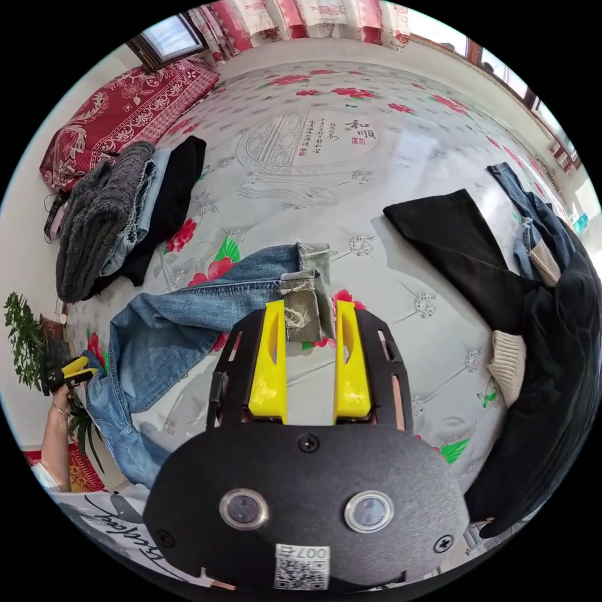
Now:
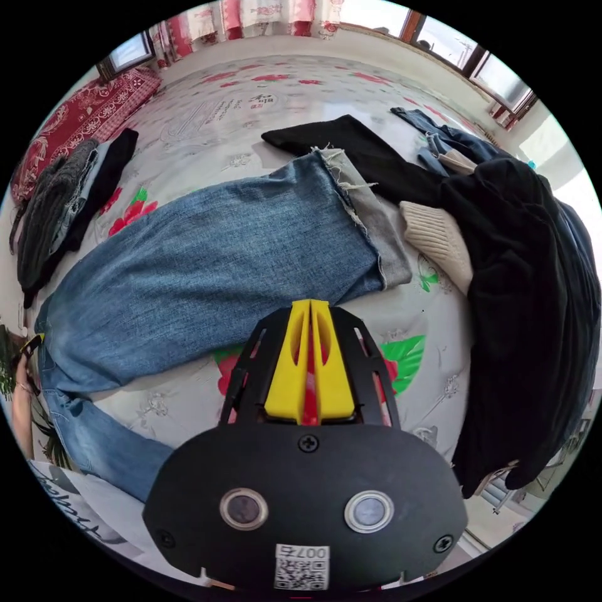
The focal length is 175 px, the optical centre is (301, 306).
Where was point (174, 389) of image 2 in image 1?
hidden
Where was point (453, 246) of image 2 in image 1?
[516, 375]
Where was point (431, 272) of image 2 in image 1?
[493, 391]
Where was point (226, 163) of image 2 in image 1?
[345, 244]
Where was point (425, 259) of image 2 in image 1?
[493, 381]
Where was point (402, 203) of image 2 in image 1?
[496, 333]
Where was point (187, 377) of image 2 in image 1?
hidden
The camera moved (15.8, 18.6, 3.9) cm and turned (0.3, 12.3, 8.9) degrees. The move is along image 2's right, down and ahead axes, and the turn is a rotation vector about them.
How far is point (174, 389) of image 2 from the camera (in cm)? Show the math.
In image 1: hidden, so can't triangulate
Depth by eye ≈ 22.5 cm
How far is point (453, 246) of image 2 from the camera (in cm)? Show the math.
In image 1: (516, 375)
Lens distortion: too large to triangulate
Depth by eye ≈ 22.9 cm
